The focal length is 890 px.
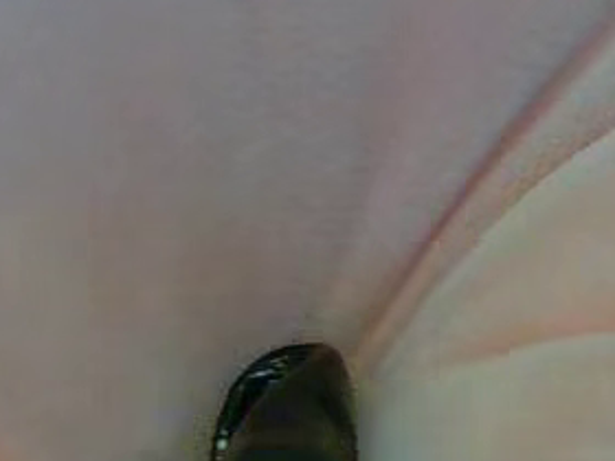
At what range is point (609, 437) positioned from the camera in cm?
6.6

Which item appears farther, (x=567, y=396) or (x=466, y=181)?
(x=466, y=181)

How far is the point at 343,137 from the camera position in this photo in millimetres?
100

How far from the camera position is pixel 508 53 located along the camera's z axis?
10.0 centimetres

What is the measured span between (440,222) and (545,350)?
0.027m

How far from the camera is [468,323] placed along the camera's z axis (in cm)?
8.2

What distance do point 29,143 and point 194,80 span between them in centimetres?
1.8

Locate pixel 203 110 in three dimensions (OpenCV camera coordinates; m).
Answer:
(-0.011, -0.012, 0.097)

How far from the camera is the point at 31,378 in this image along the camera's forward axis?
0.279 feet

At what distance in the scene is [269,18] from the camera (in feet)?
0.322

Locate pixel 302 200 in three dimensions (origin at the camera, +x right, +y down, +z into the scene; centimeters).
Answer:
(-0.1, -0.3, 9.9)

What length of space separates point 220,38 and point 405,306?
0.034 metres

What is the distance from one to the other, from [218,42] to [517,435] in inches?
2.07

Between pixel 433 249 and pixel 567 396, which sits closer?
pixel 567 396

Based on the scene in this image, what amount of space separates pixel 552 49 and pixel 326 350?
44mm

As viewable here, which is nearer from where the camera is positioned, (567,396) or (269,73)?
(567,396)

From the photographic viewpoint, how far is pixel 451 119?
0.100 metres

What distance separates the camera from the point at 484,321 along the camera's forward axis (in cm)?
8.1

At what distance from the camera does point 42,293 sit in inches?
3.46

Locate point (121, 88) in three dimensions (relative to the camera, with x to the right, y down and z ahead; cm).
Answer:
(-1.9, -1.4, 9.3)
